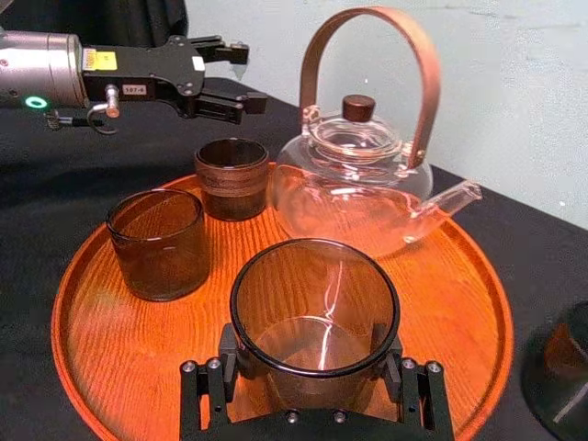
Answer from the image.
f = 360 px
Taking depth into account, the point at (72, 425) and the point at (266, 310) are 12.6 cm apart.
Between the point at (122, 38) and the point at (480, 396), the distance is 100.9 cm.
The point at (401, 335) and the point at (308, 196) are 12.7 cm apart.
Measured from the camera, the point at (122, 38) is 86.7 cm away.
The point at (72, 425) appears at a camera distance of 19.5 cm.
Looking through the camera, the point at (267, 212) is about 37.0 cm away.
Depth comparison of the point at (308, 196) and the point at (266, 310): the farther is the point at (308, 196).
